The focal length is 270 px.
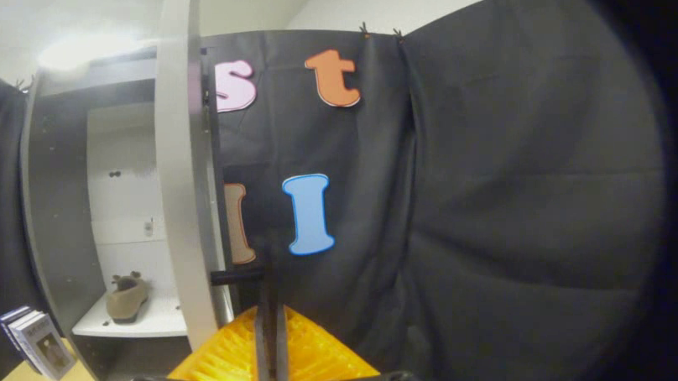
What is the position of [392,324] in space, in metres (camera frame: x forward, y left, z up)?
(0.976, -0.246, -0.602)

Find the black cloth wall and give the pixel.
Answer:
(524,221)

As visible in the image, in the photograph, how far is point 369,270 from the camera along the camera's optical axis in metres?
0.922

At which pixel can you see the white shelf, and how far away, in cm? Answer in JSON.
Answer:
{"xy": [147, 322], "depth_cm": 37.8}

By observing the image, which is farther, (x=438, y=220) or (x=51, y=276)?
(x=438, y=220)

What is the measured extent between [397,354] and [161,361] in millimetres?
919

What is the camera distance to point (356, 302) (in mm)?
924

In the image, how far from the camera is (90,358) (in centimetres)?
28.1

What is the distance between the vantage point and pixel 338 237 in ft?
2.931

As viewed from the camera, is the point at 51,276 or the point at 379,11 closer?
the point at 51,276

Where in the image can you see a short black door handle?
(233, 275)

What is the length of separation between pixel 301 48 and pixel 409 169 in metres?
0.596

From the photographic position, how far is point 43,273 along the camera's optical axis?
235 millimetres

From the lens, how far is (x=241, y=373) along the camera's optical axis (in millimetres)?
73

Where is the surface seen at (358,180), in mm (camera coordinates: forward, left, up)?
(893, -65, 39)

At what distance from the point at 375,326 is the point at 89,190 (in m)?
1.138

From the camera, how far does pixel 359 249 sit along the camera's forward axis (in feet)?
2.946

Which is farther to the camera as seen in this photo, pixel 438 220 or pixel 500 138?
pixel 438 220

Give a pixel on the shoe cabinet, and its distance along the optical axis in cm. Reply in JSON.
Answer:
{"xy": [59, 221], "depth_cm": 32.7}

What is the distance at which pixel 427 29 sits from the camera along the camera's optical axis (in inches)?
30.44

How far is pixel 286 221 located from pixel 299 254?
5.26 inches
